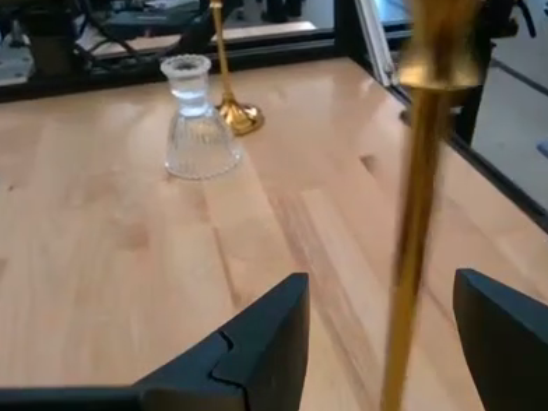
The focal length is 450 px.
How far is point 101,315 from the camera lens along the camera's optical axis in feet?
0.962

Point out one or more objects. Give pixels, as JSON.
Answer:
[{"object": "thin stem", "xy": [406, 287]}]

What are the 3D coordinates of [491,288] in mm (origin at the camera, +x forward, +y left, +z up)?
(86, -44, -17)

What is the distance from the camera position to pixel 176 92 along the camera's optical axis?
0.384 meters

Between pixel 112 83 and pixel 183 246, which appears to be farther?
pixel 112 83

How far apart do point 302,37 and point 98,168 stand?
0.353 meters

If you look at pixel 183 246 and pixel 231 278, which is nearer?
pixel 231 278

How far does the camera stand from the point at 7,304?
12.10 inches

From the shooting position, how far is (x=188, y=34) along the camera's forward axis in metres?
0.567

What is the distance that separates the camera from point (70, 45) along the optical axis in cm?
55.6

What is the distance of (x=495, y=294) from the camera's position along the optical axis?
8.4 cm

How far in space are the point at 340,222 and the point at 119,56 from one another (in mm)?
407

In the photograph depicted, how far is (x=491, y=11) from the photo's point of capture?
63.8 centimetres

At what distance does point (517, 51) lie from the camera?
282.2 cm

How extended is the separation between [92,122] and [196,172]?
0.535 feet

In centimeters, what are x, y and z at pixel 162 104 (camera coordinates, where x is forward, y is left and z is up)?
(52.9, 12.2, 11.4)

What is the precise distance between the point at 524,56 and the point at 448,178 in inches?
117.44

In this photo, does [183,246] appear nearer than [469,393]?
No
